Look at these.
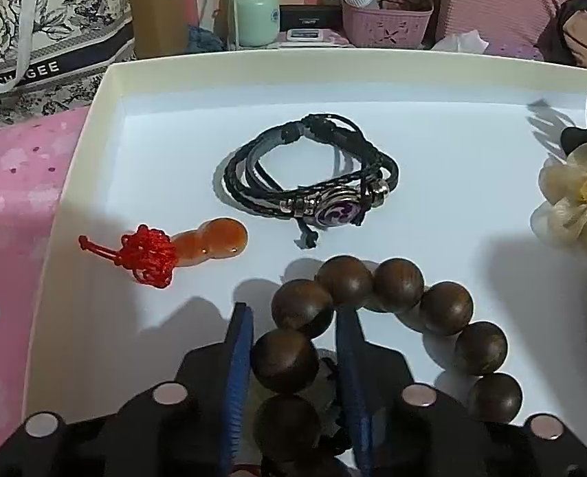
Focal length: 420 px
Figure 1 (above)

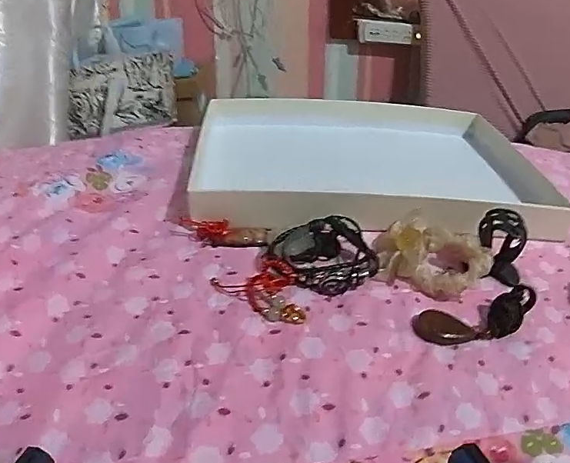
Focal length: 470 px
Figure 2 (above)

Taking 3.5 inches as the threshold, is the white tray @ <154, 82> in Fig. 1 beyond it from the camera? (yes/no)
Yes
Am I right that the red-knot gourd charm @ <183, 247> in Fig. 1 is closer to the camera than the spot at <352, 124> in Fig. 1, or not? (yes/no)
Yes
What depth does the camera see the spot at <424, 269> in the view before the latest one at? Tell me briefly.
Looks like 6.5 inches.
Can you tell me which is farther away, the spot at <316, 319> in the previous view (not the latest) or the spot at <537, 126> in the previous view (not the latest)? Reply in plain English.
Looks like the spot at <537, 126> in the previous view (not the latest).
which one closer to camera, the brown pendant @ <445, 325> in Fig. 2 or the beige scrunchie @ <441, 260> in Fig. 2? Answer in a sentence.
I'd say the brown pendant.
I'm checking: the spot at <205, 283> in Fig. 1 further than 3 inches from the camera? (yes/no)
Yes
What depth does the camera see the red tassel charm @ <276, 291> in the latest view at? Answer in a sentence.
The camera is 11.8 inches from the red tassel charm @ <276, 291> in the latest view.
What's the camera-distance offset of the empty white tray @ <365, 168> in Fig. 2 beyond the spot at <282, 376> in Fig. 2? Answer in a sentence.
The gap is 9.0 inches.
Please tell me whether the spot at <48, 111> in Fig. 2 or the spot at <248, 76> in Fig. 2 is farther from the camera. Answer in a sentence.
I'd go with the spot at <248, 76> in Fig. 2.
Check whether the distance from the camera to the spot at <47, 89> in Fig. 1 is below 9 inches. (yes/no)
No
